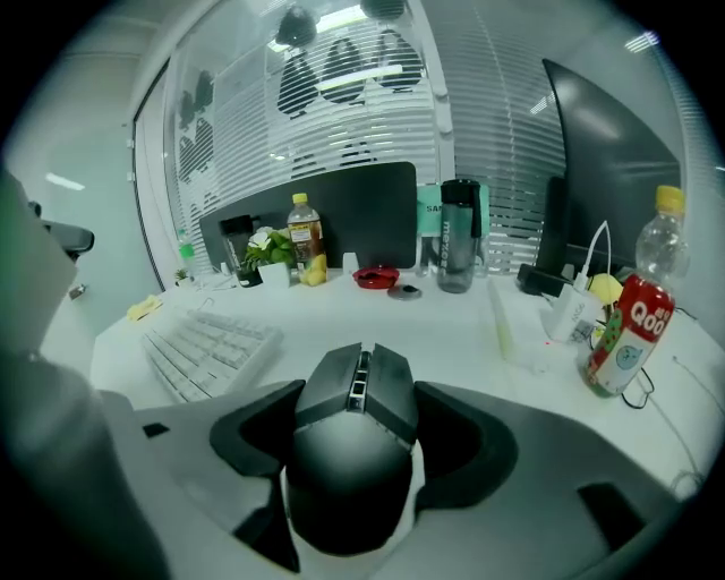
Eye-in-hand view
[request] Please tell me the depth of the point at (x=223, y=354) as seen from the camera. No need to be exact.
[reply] Maybe 16 centimeters.
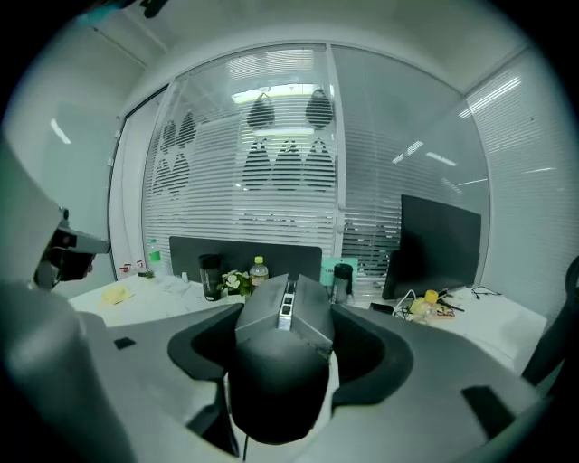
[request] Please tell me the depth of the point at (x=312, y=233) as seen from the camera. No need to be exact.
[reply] Maybe 58 centimeters.
